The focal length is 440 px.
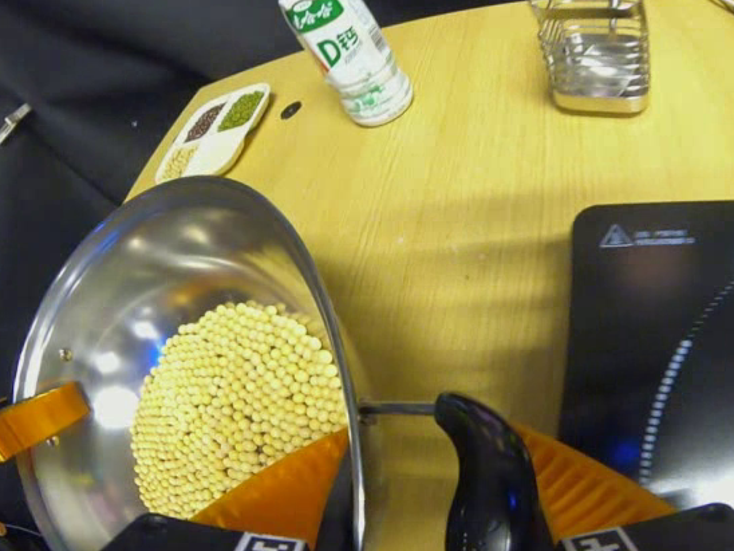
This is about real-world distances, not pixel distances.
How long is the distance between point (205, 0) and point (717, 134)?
67.8 cm

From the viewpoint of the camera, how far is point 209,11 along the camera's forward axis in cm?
51.8

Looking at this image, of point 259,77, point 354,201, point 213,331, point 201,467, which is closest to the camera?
point 201,467

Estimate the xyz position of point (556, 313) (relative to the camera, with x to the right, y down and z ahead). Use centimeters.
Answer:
(10.3, 2.5, 22.1)

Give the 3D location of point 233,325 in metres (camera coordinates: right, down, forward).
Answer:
(-0.075, 0.032, 0.233)

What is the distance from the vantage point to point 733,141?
205 mm

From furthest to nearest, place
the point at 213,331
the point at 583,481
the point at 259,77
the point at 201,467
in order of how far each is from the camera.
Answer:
1. the point at 259,77
2. the point at 213,331
3. the point at 201,467
4. the point at 583,481

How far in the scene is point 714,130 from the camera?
21.6 centimetres

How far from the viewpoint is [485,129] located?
317 millimetres

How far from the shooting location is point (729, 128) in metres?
0.21

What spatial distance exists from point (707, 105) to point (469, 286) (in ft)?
0.80

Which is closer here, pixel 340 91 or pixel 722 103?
pixel 722 103

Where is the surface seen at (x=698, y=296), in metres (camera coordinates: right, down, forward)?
(0.136, 0.013, 0.141)

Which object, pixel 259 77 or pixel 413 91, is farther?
pixel 259 77

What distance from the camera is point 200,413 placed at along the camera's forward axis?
0.22 metres

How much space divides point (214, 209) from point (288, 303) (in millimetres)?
64

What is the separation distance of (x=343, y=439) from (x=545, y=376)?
0.12m

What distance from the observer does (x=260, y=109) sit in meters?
0.49

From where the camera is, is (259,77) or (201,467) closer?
(201,467)

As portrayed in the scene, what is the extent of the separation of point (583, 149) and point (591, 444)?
0.23 metres

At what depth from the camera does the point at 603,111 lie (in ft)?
0.89

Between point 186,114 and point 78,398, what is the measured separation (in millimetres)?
586

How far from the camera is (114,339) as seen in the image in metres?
0.26
